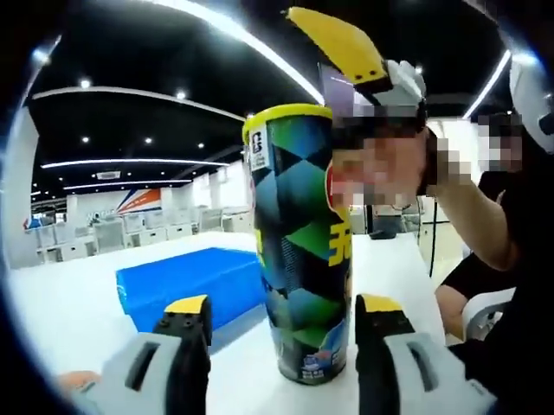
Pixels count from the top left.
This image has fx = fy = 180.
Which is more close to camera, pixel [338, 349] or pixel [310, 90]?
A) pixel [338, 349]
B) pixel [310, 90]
A
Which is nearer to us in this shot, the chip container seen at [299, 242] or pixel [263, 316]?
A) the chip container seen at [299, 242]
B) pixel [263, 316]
A
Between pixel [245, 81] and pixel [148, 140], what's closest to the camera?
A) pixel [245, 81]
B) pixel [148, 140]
A
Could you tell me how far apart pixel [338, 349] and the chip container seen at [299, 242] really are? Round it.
0.1 m
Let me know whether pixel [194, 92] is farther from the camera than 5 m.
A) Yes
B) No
B
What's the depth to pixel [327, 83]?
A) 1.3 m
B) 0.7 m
B
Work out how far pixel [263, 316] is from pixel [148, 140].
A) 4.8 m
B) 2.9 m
A
